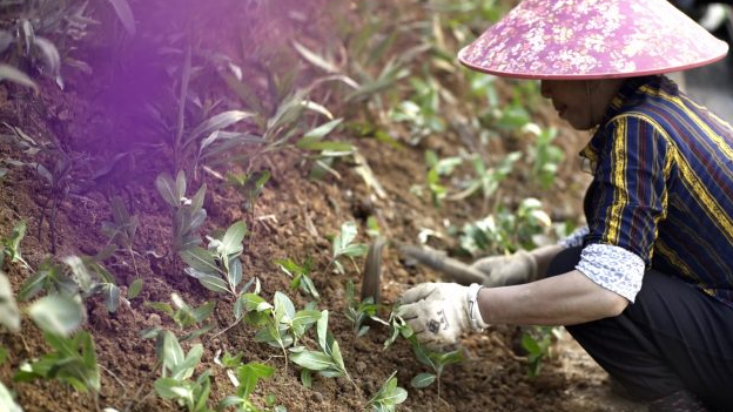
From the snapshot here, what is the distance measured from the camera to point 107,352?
1.81 m

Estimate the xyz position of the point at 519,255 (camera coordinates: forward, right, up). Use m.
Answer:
(2.49, 0.40, -0.13)

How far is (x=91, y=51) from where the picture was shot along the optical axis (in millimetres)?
2261

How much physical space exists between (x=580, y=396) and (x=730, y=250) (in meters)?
0.60

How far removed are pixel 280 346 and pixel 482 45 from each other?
77 centimetres

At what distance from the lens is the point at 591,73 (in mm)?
1861

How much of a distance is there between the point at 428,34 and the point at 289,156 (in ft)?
4.05

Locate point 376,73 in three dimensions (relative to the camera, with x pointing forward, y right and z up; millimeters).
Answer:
(3335, 34, 458)

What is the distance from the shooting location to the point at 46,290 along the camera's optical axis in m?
1.74

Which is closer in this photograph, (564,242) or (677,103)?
(677,103)

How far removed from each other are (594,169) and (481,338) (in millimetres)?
598

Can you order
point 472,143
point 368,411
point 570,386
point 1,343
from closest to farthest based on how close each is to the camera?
1. point 1,343
2. point 368,411
3. point 570,386
4. point 472,143

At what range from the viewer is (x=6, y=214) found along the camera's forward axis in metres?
1.96

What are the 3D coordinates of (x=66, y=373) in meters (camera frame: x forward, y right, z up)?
(1.58, -0.49, -0.28)

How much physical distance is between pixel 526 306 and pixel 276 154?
36.9 inches

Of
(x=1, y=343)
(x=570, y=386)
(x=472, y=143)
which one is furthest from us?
(x=472, y=143)

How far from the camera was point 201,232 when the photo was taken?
2.20 meters

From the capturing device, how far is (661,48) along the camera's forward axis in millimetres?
1896

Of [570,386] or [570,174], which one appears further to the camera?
[570,174]

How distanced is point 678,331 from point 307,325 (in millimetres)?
786

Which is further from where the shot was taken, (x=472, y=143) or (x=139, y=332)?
(x=472, y=143)

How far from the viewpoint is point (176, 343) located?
1.72 metres

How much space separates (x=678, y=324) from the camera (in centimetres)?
204
